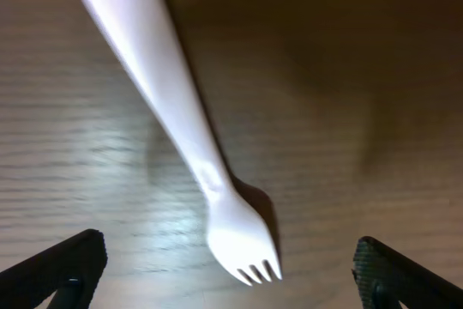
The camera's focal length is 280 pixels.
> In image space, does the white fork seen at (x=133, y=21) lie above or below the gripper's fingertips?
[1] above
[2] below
1
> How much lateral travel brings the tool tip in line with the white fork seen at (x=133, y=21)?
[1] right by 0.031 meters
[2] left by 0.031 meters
2
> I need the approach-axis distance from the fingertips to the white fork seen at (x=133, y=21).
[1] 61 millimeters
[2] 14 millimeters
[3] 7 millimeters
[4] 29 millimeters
4
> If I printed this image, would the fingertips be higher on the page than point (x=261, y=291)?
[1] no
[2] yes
2
